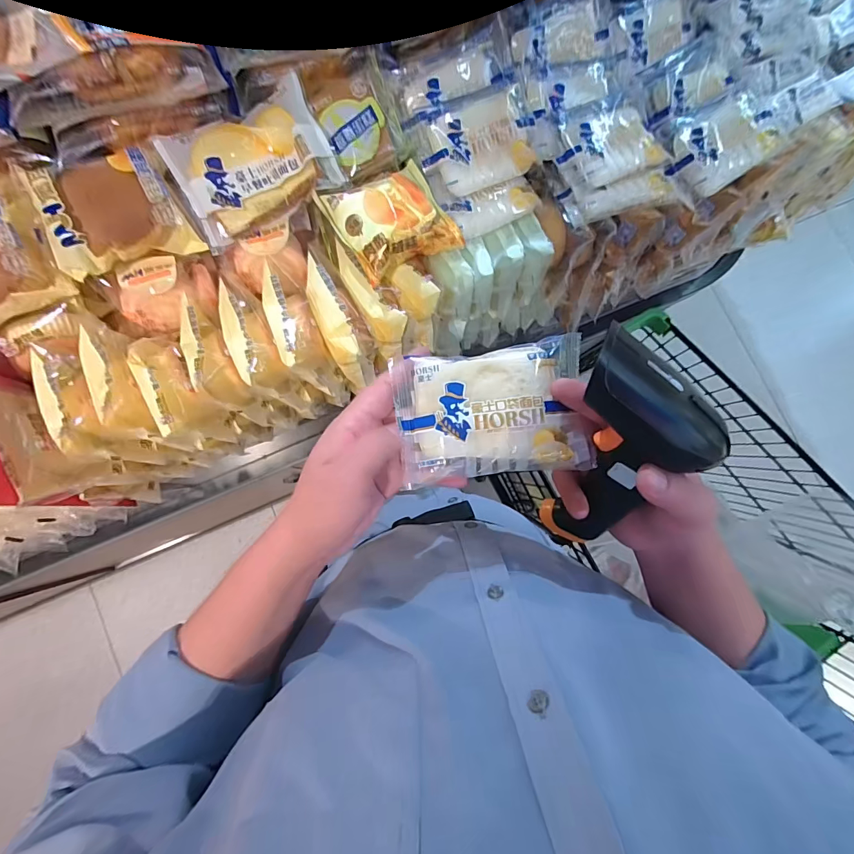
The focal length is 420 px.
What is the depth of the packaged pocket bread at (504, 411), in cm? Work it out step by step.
Endpoints: (392, 398), (578, 375)
Actual size ≈ 12.6 cm
Apparent size = √((578 − 392)² + (398 − 375)²) = 187 px
Distance from the camera = focal length × actual size ÷ apparent size = 420 × 12.6 ÷ 187 = 28.3 cm
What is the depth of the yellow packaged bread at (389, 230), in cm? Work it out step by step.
Endpoints: (315, 197), (463, 244)
Actual size ≈ 14.7 cm
Apparent size = √((463 − 315)² + (244 − 197)²) = 155 px
Distance from the camera = focal length × actual size ÷ apparent size = 420 × 14.7 ÷ 155 = 39.8 cm
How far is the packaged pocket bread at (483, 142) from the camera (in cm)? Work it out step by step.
Endpoints: (420, 164), (527, 128)
Actual size ≈ 11.1 cm
Apparent size = √((527 − 420)² + (164 − 128)²) = 113 px
Distance from the camera = focal length × actual size ÷ apparent size = 420 × 11.1 ÷ 113 = 41.3 cm
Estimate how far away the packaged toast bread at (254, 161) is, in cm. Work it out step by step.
Endpoints: (185, 198), (322, 130)
Actual size ≈ 13.8 cm
Apparent size = √((322 − 185)² + (198 − 130)²) = 153 px
Distance from the camera = focal length × actual size ÷ apparent size = 420 × 13.8 ÷ 153 = 37.9 cm
